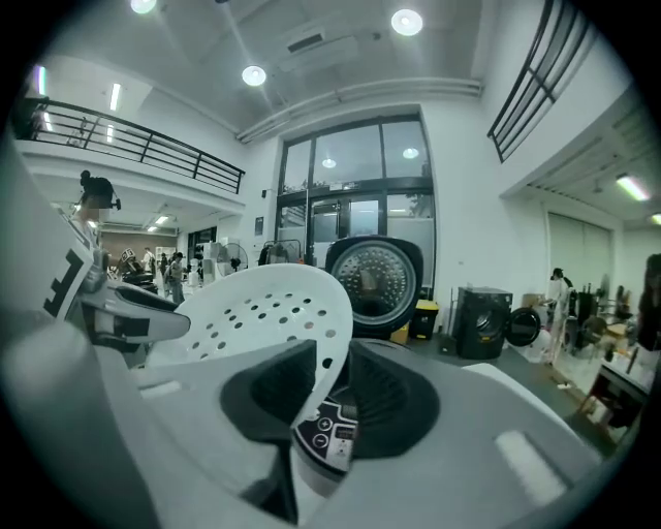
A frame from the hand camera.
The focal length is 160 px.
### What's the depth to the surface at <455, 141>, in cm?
194.4 cm

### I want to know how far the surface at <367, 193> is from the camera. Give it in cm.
290.6 cm

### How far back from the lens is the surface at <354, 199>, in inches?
118.1 in

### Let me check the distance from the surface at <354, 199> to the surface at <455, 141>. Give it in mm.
2311 mm

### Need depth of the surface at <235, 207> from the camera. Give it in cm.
355.9 cm

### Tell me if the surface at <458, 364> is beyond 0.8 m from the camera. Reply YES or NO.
YES

